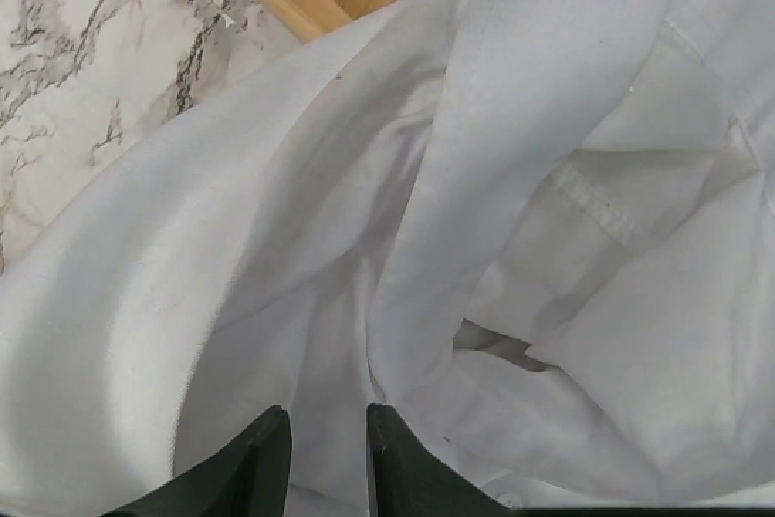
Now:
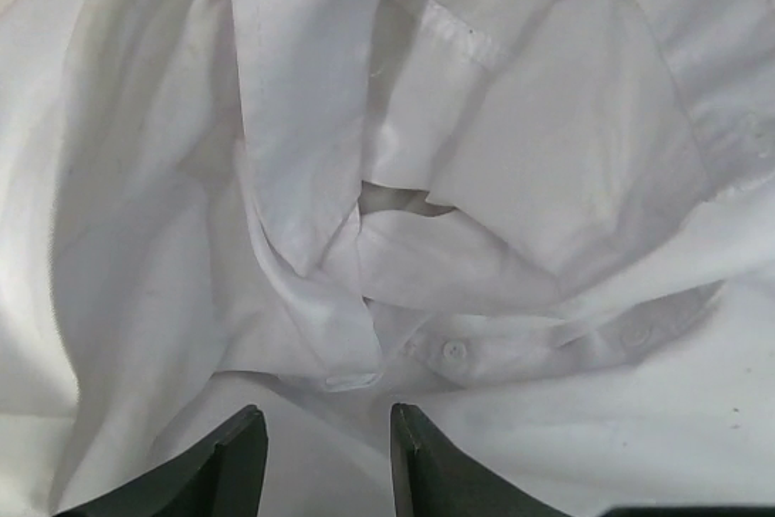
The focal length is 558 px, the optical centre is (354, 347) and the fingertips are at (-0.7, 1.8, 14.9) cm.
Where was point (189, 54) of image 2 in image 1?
[364, 175]
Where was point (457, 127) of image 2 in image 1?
[576, 290]
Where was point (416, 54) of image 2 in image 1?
[544, 210]
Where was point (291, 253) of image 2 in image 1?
[385, 378]
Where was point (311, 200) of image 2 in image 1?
[416, 331]
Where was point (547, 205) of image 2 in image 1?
[665, 393]
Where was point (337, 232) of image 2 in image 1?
[429, 365]
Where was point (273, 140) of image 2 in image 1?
[413, 270]
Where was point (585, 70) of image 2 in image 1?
[726, 272]
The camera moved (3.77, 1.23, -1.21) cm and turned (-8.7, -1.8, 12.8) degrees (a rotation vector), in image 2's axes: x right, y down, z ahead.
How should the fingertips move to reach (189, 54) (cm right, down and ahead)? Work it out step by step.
In image 1: (364, 175)
Lens distortion: small
Without the rotation = (364, 175) rotated by (8.7, 1.8, -12.8) degrees = (332, 78)
Shift in x = 332 − 189 = 143 px
Pixels from centre = 332 − 354 = -22 px
Depth = (focal length × move right − pixels from centre × move ahead) ÷ shift = (558 × 3.77 − (-22) × (-1.21)) ÷ 143 = (2103.66 − 26.62) ÷ 143 = 2077.04 ÷ 143 = 14.5 cm
Right of the camera = (x − centre x) × depth ÷ focal length = (189 − 354) × 14.5 ÷ 558 = -4.3 cm
Down from the camera = (y − centre y) × depth ÷ focal length = (54 − 347) × 14.5 ÷ 558 = -7.6 cm
From the fingertips = (right, down, depth) − fingertips = (-4.3, -7.6, 14.5) − (-0.7, 1.8, 14.9) = (-3.6, -9.4, -0.4) cm
If I closed now, would that point be between the fingertips? no
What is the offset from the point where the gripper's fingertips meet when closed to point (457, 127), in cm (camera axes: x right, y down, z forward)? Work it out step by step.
In image 1: (576, 290)
Lens distortion: small
Without the rotation = (576, 290) rotated by (8.7, 1.8, -12.8) degrees = (576, 149)
Shift in x = 576 − 457 = 119 px
Pixels from centre = 576 − 354 = 222 px
Depth = (focal length × move right − pixels from centre × move ahead) ÷ shift = (558 × 3.77 − 222 × (-1.21)) ÷ 119 = (2103.66 − (-268.62)) ÷ 119 = 2372.28 ÷ 119 = 19.9 cm
Right of the camera = (x − centre x) × depth ÷ focal length = (457 − 354) × 19.9 ÷ 558 = 3.7 cm
Down from the camera = (y − centre y) × depth ÷ focal length = (127 − 347) × 19.9 ÷ 558 = -7.8 cm
From the fingertips = (right, down, depth) − fingertips = (3.7, -7.8, 19.9) − (-0.7, 1.8, 14.9) = (4.4, -9.6, 5.0) cm
If I closed now, would that point be between the fingertips? no
